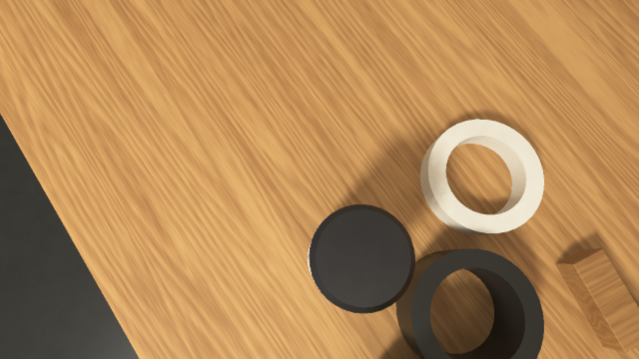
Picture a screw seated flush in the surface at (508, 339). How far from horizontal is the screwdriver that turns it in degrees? 0 deg.
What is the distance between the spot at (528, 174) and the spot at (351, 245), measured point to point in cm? 21.6 centimetres.
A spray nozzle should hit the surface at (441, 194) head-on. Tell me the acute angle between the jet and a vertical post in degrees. 1 deg.
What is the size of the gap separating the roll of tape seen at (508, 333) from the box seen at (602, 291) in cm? 5.5 centimetres.
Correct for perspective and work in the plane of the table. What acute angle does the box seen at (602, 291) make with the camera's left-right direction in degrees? 65 deg.
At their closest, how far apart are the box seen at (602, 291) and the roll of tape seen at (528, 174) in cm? 5.3 centimetres.
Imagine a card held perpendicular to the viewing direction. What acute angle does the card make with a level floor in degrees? 13 deg.
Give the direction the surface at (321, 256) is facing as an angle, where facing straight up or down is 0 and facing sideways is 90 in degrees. 0 deg.
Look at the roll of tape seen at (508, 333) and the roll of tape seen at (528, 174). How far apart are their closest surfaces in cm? 1.8 centimetres.
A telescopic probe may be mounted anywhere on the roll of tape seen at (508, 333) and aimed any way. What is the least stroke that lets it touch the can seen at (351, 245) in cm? 2.5 centimetres.
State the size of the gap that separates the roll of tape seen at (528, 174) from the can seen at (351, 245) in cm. 6.5 centimetres.
